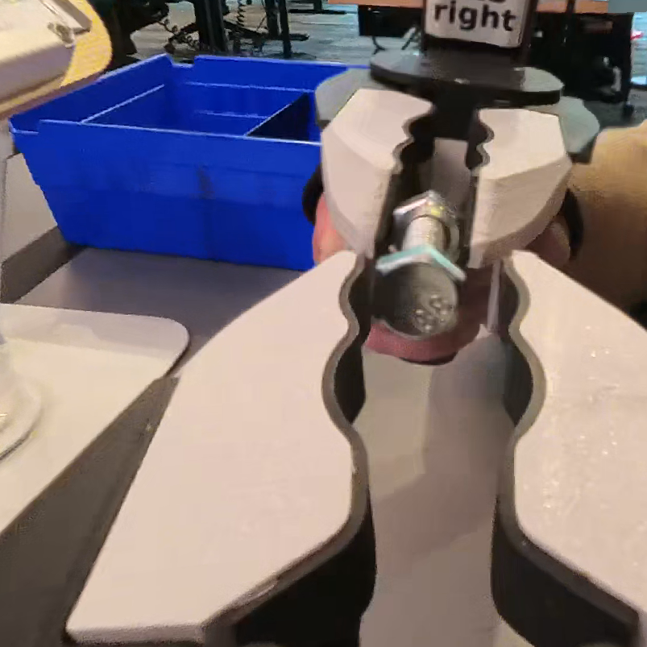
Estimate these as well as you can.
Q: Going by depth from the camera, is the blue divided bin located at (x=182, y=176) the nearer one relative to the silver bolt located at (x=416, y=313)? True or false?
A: False
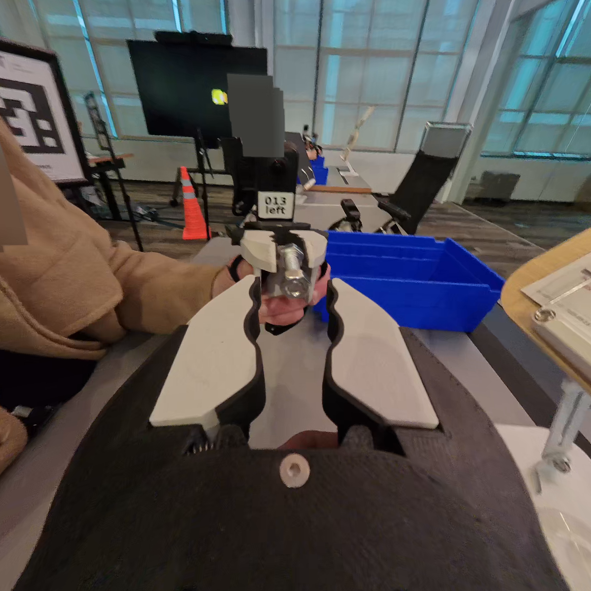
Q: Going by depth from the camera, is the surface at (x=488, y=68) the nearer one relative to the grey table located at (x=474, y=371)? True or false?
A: False
